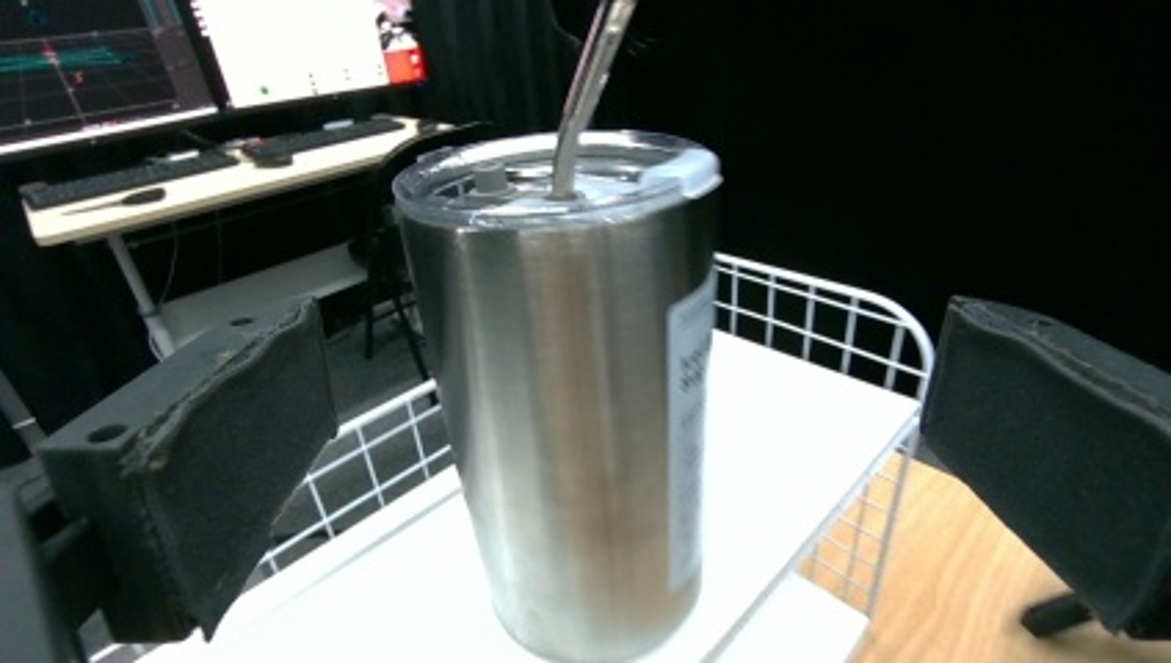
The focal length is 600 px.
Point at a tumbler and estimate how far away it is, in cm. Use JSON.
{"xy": [581, 401], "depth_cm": 14.8}
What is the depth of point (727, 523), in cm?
25.5
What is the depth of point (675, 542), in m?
0.188
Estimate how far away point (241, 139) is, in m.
1.638
